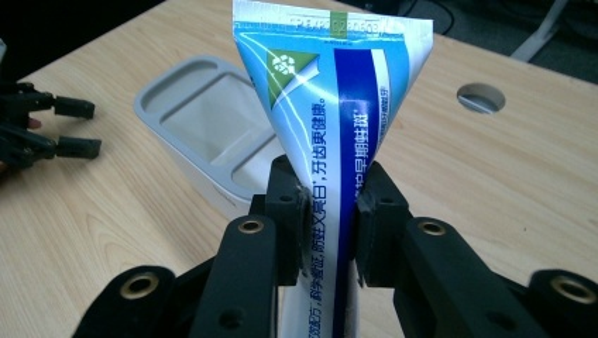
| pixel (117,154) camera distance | 14 inches. |
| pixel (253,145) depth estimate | 7 inches. |
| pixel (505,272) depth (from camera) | 9 inches. |
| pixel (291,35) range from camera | 3 inches. |
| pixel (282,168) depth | 4 inches. |
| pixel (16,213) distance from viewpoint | 13 inches. |
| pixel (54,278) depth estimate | 11 inches. |
